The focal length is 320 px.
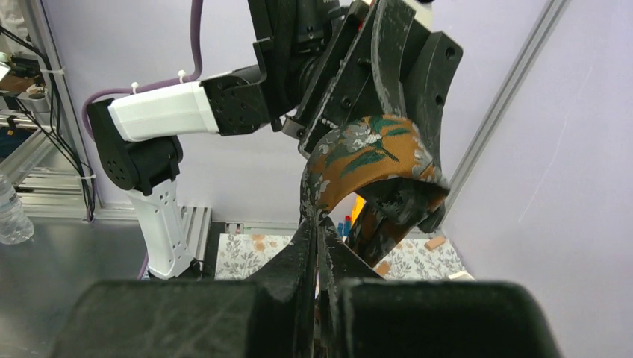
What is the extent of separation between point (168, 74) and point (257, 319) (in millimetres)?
759

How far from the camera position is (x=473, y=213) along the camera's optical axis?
0.929m

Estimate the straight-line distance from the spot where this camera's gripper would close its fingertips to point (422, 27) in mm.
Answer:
135

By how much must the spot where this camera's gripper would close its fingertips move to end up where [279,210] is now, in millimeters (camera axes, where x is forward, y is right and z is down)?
(820, -119, 66)

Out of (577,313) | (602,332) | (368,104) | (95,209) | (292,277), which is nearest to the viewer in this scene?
(292,277)

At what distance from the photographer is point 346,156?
0.146 metres

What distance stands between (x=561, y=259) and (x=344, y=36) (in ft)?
2.365

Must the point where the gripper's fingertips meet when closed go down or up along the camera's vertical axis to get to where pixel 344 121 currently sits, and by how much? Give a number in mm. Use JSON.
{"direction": "up", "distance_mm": 53}

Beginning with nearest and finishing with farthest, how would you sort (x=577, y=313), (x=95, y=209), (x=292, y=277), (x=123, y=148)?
(x=292, y=277)
(x=123, y=148)
(x=577, y=313)
(x=95, y=209)

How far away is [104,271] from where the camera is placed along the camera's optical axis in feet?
2.365

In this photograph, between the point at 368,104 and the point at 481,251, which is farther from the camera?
the point at 481,251

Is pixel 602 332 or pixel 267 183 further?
pixel 267 183

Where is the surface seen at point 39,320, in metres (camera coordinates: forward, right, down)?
(0.618, -0.541, 0.266)

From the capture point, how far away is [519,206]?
775 mm

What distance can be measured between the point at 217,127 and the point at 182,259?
0.353 metres

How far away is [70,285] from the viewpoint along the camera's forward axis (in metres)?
0.682

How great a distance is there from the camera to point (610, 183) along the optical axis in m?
0.582

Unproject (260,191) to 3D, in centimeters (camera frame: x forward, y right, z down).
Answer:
(91.7, -16.6, 2.4)

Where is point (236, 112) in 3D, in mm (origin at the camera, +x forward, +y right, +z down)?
(302, -78, -66)

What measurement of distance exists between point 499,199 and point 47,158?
1.320 metres

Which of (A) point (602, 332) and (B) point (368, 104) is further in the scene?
(A) point (602, 332)

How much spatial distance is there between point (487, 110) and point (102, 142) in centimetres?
86.1

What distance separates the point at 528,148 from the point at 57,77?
1.037 meters

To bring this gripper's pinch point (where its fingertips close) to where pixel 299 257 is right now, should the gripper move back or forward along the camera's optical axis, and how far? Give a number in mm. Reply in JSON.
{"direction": "back", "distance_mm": 56}

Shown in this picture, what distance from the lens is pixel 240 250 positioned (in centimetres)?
84.2

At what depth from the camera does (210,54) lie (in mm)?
668

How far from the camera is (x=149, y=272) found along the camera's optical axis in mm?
583
